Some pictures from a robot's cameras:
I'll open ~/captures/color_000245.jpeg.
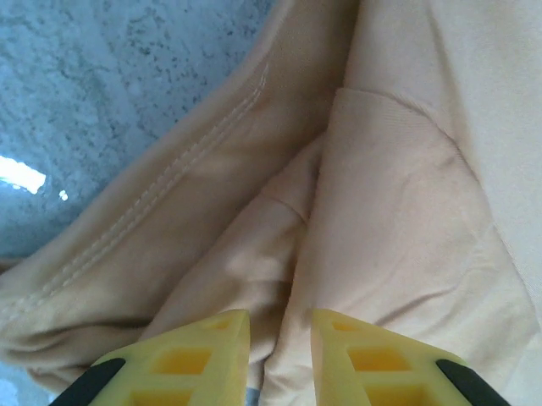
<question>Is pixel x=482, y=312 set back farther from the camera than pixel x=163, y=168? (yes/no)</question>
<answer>Yes</answer>
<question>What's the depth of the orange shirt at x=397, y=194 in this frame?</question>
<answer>Roughly 9.6 centimeters</answer>
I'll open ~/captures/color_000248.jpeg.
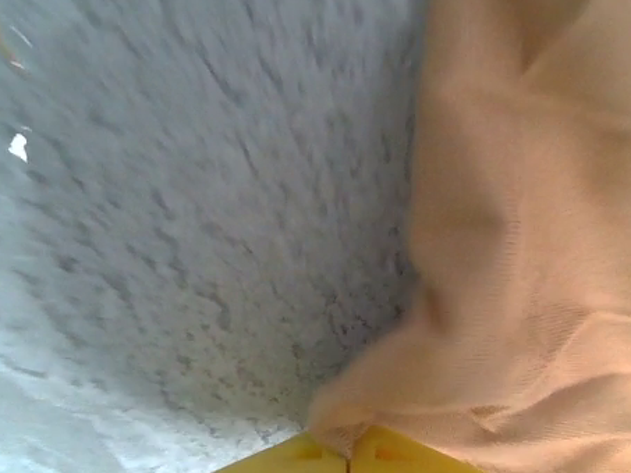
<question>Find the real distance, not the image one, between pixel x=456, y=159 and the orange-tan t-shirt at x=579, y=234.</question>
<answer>Roughly 3.0 centimeters</answer>
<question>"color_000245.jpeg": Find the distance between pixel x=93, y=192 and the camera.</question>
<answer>Roughly 7.9 centimeters</answer>
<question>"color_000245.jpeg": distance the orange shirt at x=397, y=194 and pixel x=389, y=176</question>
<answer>Roughly 0.7 centimeters</answer>
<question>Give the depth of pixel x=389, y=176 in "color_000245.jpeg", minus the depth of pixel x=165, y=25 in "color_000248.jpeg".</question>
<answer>3.0 centimeters</answer>
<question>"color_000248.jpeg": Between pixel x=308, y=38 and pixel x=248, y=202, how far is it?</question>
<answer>Roughly 2.3 centimeters</answer>
